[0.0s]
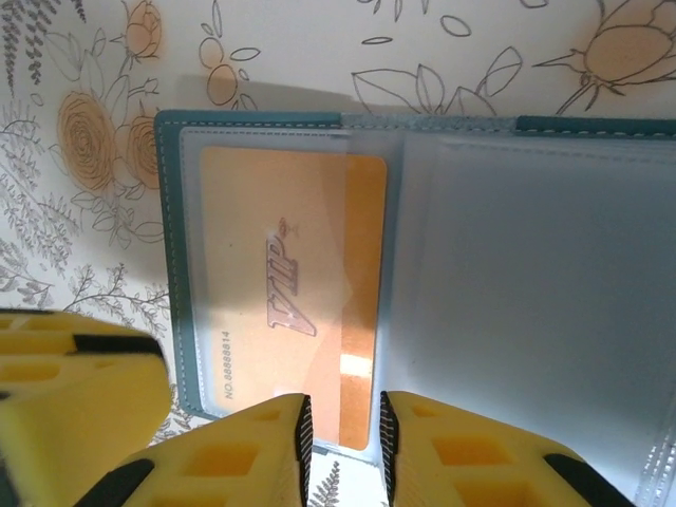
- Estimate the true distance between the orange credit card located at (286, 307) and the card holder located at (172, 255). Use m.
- 0.042 m.
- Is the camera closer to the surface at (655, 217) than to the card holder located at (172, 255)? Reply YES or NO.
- YES.
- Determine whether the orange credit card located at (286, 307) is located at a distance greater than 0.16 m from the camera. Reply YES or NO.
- NO.
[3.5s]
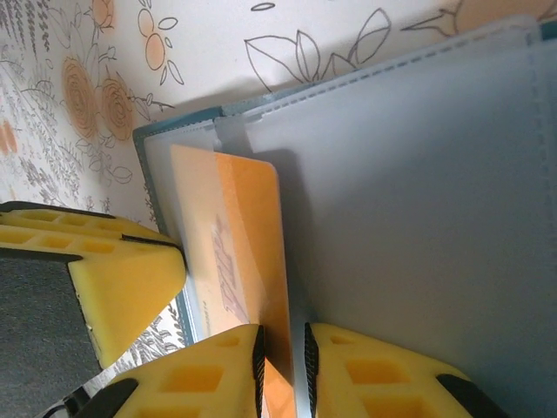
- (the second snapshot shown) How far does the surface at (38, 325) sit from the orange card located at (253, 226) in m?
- 0.066 m.
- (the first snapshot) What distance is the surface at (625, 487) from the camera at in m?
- 0.086 m.
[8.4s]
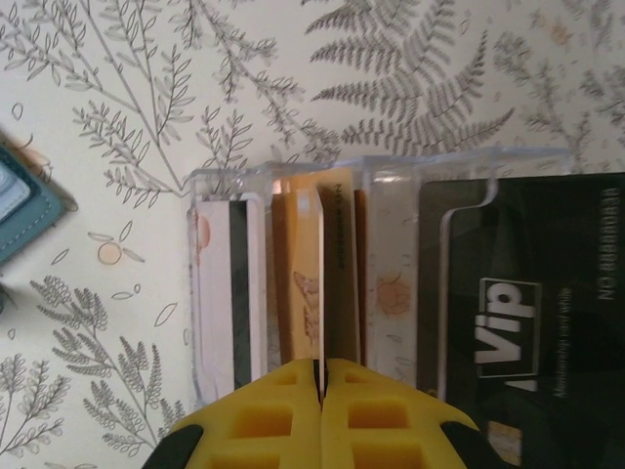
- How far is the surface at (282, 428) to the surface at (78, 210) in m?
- 0.134 m.
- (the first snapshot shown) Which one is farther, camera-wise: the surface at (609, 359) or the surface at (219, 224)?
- The surface at (219, 224).
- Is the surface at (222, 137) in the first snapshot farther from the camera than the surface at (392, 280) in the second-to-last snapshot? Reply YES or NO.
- YES.
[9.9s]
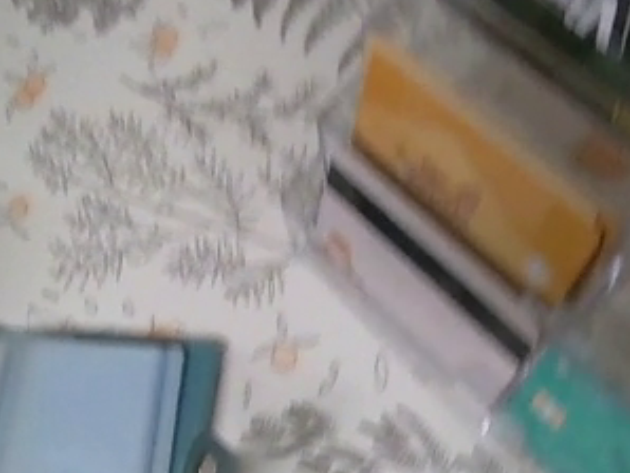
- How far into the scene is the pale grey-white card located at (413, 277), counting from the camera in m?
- 0.259 m.
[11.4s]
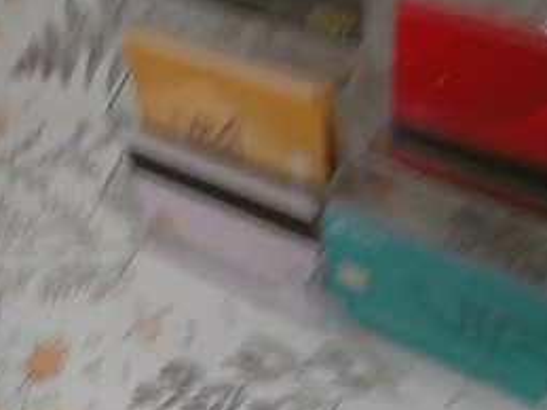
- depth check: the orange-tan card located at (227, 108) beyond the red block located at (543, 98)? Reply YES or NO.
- YES.
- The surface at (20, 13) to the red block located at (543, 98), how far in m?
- 0.307 m.
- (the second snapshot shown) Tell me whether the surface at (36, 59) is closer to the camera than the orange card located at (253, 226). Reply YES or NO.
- NO.
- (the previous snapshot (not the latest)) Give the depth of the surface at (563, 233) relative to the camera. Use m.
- 0.221 m.
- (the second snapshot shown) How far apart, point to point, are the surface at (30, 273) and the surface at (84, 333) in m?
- 0.023 m.
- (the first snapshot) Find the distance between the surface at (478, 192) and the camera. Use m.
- 0.086 m.
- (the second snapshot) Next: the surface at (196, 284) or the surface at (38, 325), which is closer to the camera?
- The surface at (38, 325).
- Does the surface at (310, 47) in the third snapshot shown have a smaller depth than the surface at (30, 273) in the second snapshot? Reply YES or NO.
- NO.
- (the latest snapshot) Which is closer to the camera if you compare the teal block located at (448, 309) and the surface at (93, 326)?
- The teal block located at (448, 309).
